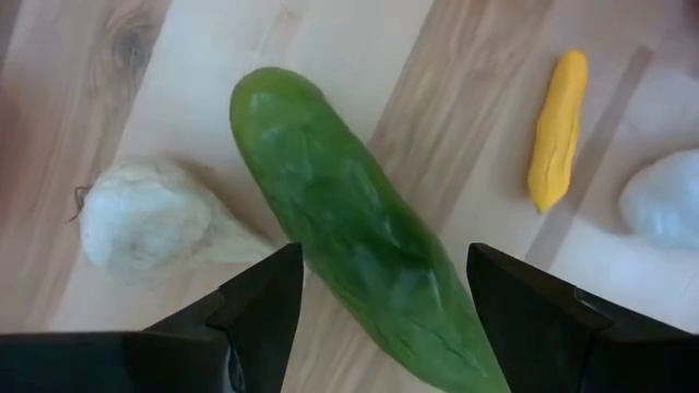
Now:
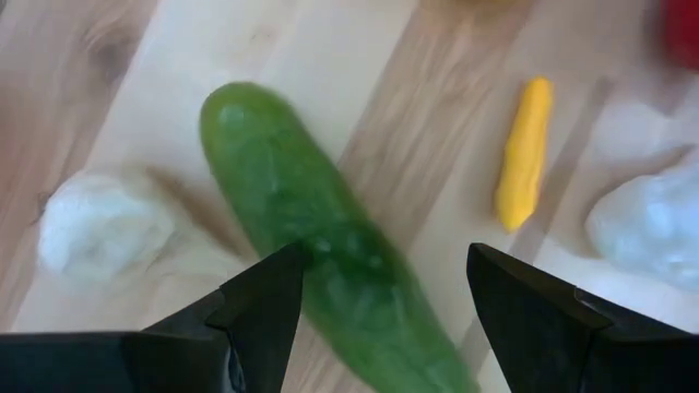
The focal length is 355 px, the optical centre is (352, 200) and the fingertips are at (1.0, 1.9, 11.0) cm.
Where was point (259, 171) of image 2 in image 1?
[293, 160]
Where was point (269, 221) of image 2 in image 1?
[305, 208]
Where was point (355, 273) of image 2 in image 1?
[391, 258]
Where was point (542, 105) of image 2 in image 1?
[575, 82]
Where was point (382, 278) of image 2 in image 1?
[418, 263]
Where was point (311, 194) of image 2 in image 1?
[347, 181]
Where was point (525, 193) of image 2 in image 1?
[558, 174]
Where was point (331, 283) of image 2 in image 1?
[366, 270]
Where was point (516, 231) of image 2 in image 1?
[547, 212]
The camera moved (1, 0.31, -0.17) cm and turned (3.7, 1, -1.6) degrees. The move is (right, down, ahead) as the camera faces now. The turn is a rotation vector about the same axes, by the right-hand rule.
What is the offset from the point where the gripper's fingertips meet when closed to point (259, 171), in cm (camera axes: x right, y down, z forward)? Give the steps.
Match in image 1: (293, 160)
Lens distortion: small
Without the rotation = (293, 160) rotated by (-3.7, -1, 1.6) degrees = (288, 181)
Shift in x = 288 - 259 = 29 px
Pixels from centre = 288 - 352 = -64 px
Depth = (focal length × move right - pixels from centre × move ahead) / shift = (355 × 1 - (-64) × (-0.17)) / 29 = (355 - 10.88) / 29 = 344.12 / 29 = 11.9 cm
Right of the camera = (x - centre x) × depth / focal length = (259 - 352) × 11.9 / 355 = -3.1 cm
Down from the camera = (y - centre y) × depth / focal length = (171 - 200) × 11.9 / 355 = -1.0 cm
Offset = (right, down, depth) - fingertips = (-3.1, -1.0, 11.9) - (1.0, 1.9, 11.0) = (-4.1, -2.9, 0.9) cm
Would the fingertips close on that exact spot? no
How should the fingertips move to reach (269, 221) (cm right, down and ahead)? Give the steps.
Match in image 1: (305, 208)
Lens distortion: small
Without the rotation = (305, 208) rotated by (-3.7, -1, 1.6) degrees = (298, 230)
Shift in x = 298 - 269 = 29 px
Pixels from centre = 298 - 352 = -54 px
Depth = (focal length × move right - pixels from centre × move ahead) / shift = (355 × 1 - (-54) × (-0.17)) / 29 = (355 - 9.18) / 29 = 345.82 / 29 = 11.9 cm
Right of the camera = (x - centre x) × depth / focal length = (269 - 352) × 11.9 / 355 = -2.8 cm
Down from the camera = (y - centre y) × depth / focal length = (221 - 200) × 11.9 / 355 = 0.7 cm
Offset = (right, down, depth) - fingertips = (-2.8, 0.7, 11.9) - (1.0, 1.9, 11.0) = (-3.8, -1.2, 0.9) cm
Would the fingertips close on that exact spot? maybe
